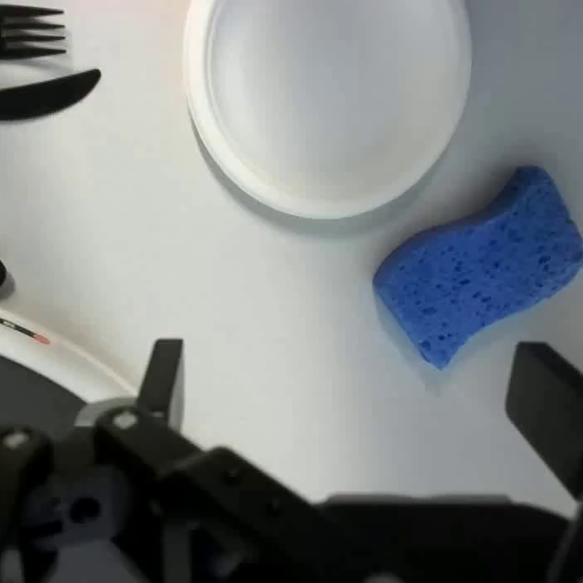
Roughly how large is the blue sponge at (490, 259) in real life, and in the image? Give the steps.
Actual size ≈ 11.2 cm
Opposite edges: (398, 321), (567, 209)
Size in the image = √((567 − 398)² + (321 − 209)²) = 203 px
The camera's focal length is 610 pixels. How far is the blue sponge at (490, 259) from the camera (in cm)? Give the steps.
Distance from the camera = focal length × actual size / size in the image = 610 × 11.2 / 203 = 33.7 cm
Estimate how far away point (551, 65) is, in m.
0.34
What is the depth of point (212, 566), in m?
0.10
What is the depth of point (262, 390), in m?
0.36
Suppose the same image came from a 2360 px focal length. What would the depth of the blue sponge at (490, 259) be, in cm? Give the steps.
Distance from the camera = focal length × actual size / size in the image = 2360 × 11.2 / 203 = 130.2 cm
